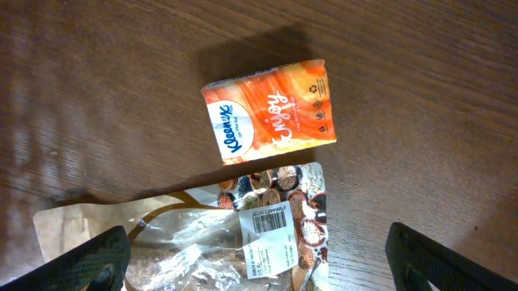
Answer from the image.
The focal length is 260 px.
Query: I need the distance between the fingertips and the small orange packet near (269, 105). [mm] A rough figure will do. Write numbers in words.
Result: eighty-five millimetres
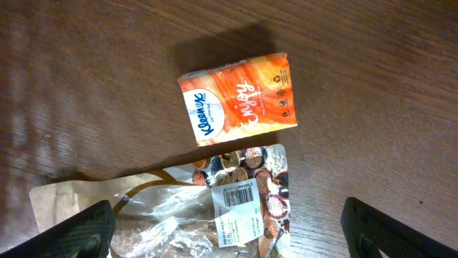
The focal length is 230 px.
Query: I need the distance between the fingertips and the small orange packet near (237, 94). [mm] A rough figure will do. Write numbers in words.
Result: eighty-five millimetres
